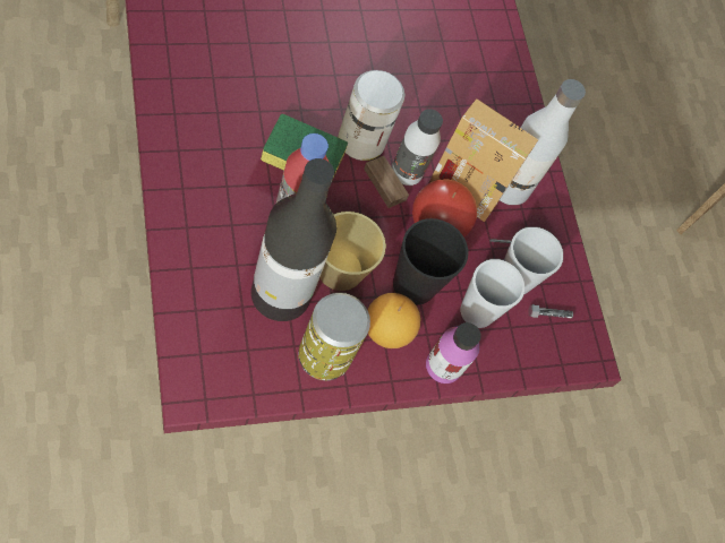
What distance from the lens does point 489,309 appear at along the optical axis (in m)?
1.239

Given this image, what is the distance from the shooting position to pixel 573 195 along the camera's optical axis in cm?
230.9

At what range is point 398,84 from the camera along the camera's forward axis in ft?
4.262

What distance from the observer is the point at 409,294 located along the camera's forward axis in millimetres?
1277

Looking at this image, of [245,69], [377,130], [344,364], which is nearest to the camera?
[344,364]

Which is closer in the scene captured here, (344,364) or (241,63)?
(344,364)

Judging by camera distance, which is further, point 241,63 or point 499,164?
point 241,63

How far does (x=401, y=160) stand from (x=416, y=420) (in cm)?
79.5

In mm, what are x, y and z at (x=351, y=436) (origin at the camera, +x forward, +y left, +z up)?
(1963, 21, -318)

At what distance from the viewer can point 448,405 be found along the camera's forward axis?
2.029 m

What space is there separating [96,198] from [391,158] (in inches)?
35.05

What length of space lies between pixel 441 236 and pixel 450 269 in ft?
0.142

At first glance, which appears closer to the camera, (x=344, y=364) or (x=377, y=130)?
(x=344, y=364)

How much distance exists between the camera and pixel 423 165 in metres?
1.340

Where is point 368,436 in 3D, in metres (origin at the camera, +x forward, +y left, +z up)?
(1.970, -0.012, -0.319)

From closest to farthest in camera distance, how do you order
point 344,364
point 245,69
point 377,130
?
point 344,364
point 377,130
point 245,69

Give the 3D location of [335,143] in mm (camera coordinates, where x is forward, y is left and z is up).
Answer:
(1353, 35, 171)

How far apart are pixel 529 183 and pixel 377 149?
20.7 cm

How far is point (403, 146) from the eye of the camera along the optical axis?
4.344 ft

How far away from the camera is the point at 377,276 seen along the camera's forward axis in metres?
1.314

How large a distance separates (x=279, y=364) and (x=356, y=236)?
7.51 inches

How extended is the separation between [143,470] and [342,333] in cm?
86.5

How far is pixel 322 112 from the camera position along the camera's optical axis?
4.610ft
